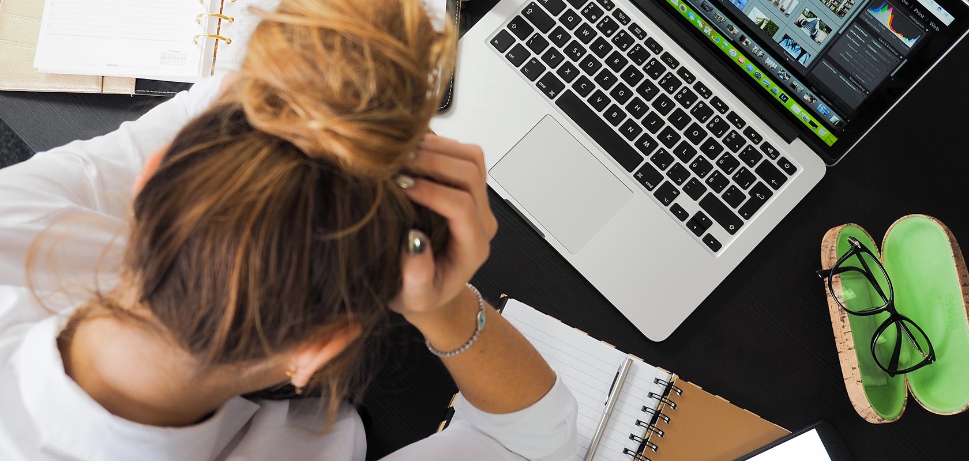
> How long is the laptop trackpad @ column 561, row 184 at its longest point? Answer in meters. Just the number.
0.109
> How broad is the beaded bracelet @ column 473, row 337? Answer in meters. Just the number.
0.053
> The glasses lens @ column 860, row 284 width? Answer in meters. Just the number.
0.052
> Estimate how far the glasses lens @ column 860, row 284 lies from the black-framed glasses @ column 896, row 327 in the physical scene. Answer in meters. Just the number.
0.047
> Give the true size of the black-framed glasses @ column 896, row 327 along its longest axis. Answer in meters. Just the number.
0.119
